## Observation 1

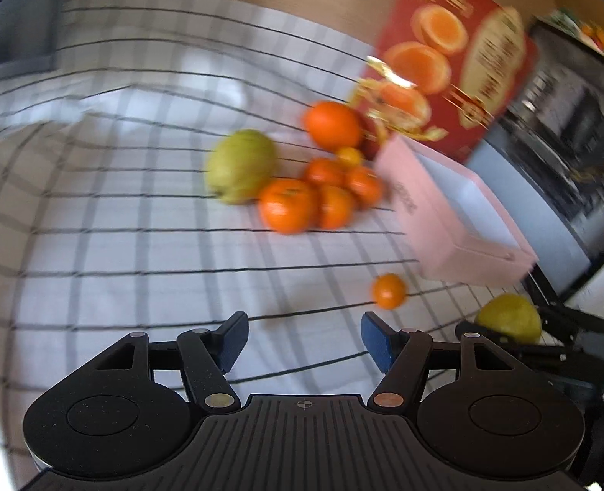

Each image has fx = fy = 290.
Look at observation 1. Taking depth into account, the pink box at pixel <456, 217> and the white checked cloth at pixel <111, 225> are 29.4 cm apart.
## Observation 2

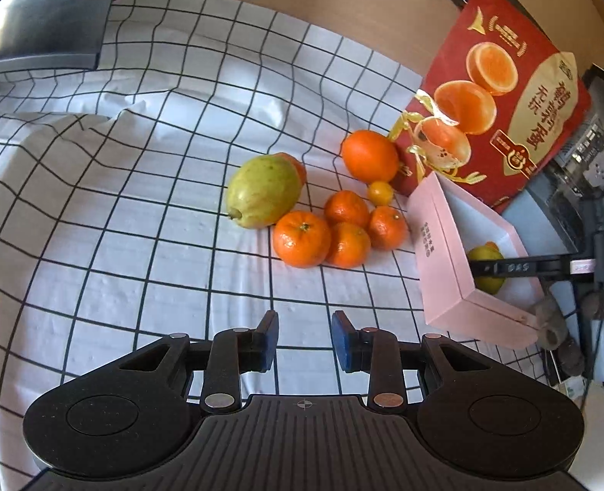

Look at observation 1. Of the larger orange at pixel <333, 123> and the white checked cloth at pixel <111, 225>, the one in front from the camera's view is the white checked cloth.
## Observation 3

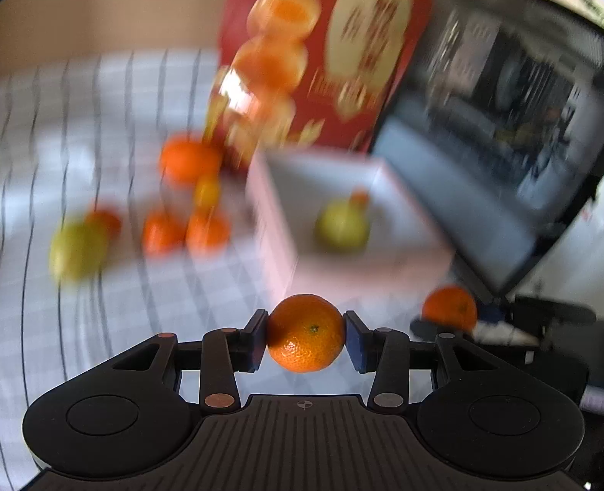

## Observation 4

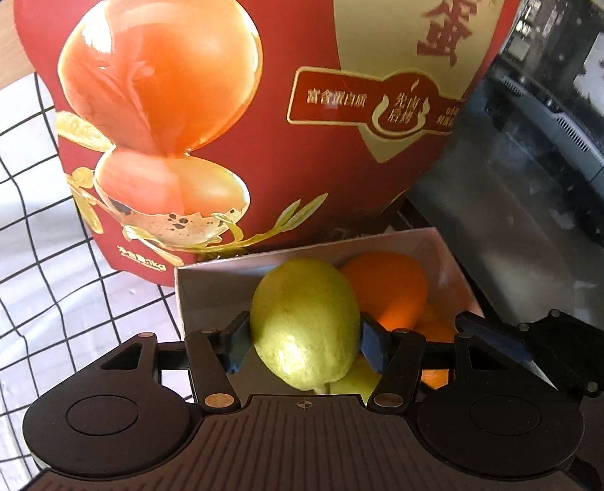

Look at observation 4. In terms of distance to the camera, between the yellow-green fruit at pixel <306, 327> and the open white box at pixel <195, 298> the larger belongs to the open white box.
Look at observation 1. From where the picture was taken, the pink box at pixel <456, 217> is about 24.3 cm away.
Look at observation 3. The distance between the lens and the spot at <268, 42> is 26.5 cm.
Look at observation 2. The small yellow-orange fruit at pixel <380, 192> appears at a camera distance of 33.5 cm.
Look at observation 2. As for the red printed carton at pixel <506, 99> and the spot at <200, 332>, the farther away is the red printed carton at pixel <506, 99>.
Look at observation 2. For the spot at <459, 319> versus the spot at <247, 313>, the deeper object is the spot at <459, 319>.
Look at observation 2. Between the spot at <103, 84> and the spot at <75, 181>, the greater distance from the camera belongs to the spot at <103, 84>.
